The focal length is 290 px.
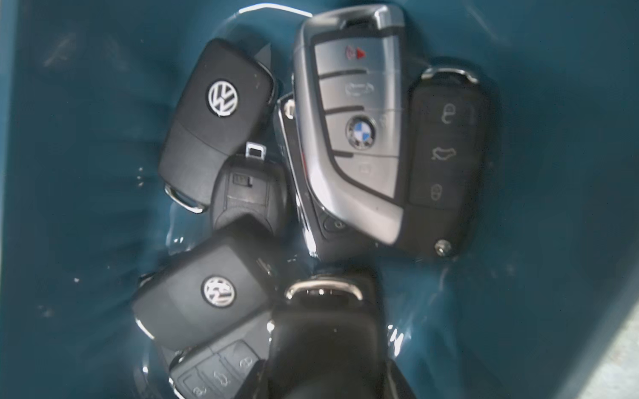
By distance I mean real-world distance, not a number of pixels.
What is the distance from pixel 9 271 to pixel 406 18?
157 mm

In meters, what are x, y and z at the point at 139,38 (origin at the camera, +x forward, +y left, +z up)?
(0.104, 0.064, 0.053)

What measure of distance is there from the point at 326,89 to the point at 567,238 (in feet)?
0.277

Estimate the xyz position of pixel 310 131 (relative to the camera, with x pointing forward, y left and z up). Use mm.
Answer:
(100, 3, 22)

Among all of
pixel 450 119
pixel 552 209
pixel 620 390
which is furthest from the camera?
pixel 620 390

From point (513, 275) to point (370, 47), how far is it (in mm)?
88

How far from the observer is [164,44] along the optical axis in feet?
0.372

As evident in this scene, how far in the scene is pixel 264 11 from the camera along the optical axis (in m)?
0.122

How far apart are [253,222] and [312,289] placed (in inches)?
1.47

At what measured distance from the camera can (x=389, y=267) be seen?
0.136 metres

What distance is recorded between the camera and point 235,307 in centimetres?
11.5

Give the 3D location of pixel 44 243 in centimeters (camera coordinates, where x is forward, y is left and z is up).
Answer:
(10.0, 9.6, -1.4)

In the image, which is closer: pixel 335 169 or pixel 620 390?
pixel 335 169

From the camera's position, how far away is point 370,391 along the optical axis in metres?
0.083

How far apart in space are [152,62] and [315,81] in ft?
0.215

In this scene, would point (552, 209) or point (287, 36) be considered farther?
point (287, 36)

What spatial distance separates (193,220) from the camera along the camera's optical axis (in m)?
0.148

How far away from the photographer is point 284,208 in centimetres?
12.0

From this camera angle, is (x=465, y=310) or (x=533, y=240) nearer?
(x=533, y=240)

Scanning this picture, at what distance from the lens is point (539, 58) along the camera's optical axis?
0.282 feet

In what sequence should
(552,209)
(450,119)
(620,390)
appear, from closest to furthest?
(552,209) < (450,119) < (620,390)

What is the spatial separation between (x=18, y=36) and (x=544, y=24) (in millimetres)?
139

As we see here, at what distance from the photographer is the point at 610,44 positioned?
0.218 ft
